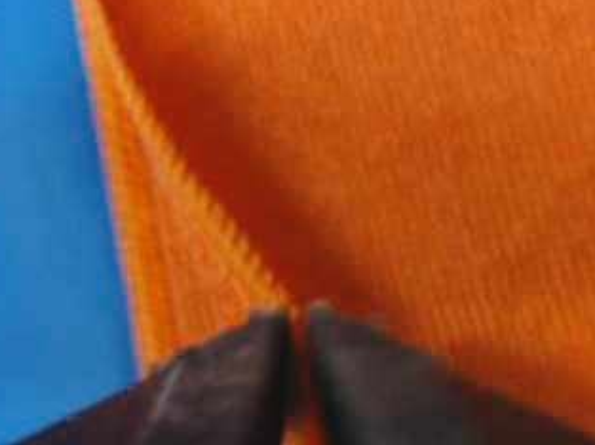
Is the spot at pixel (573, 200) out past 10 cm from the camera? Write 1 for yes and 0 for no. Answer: 1
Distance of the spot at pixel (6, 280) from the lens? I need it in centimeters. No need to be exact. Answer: The spot at pixel (6, 280) is at a depth of 21 cm.
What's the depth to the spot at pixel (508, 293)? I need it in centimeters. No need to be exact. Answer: Measured from the camera, the spot at pixel (508, 293) is 18 cm away.
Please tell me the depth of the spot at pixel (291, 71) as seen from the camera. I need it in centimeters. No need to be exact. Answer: Relative to the camera, the spot at pixel (291, 71) sits at a depth of 19 cm.
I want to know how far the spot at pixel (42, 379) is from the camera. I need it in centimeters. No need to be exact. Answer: Relative to the camera, the spot at pixel (42, 379) sits at a depth of 20 cm.
